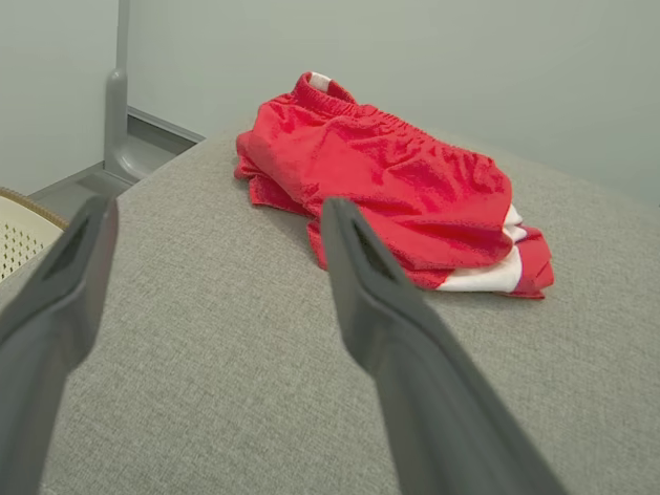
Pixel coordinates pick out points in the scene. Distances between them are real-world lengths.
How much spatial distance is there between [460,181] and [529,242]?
0.052 metres

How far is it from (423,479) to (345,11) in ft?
2.775

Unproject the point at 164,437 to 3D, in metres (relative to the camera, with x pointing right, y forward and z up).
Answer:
(-0.069, 0.216, -0.081)

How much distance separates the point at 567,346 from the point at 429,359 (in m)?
0.262

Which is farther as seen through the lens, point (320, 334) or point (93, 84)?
point (93, 84)

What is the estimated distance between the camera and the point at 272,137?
0.333 meters

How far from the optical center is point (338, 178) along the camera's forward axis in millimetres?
319

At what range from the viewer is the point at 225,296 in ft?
0.917

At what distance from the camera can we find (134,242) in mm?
298

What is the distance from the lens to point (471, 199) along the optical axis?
1.079 ft

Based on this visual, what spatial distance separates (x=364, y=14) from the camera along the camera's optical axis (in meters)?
0.805

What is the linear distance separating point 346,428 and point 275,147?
168mm

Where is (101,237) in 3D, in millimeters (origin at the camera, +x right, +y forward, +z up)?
(-41, 87, 1)

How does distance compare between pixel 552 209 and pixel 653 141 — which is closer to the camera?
pixel 552 209

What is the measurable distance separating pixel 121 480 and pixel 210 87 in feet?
2.843

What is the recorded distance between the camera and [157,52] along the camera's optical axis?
94.7cm

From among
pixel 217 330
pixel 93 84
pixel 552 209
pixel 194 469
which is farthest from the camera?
pixel 93 84

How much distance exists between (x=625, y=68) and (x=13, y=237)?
2.748 feet

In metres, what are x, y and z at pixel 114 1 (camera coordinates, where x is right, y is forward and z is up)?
(-0.304, 0.668, 0.359)

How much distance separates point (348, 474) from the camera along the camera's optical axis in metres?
0.229

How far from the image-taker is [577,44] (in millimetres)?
752

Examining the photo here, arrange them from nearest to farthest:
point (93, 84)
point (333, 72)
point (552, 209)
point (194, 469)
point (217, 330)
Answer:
point (194, 469) → point (217, 330) → point (552, 209) → point (93, 84) → point (333, 72)

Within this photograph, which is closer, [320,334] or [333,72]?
[320,334]
